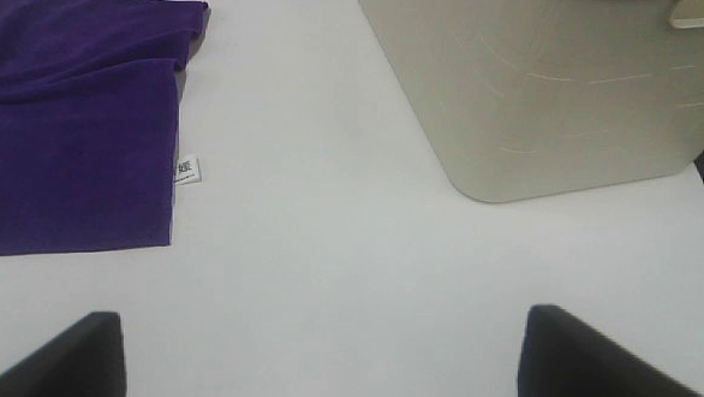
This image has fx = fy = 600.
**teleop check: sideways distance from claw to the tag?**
Approximately 3.7 inches left.

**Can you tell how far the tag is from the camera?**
It's about 17.9 inches away.

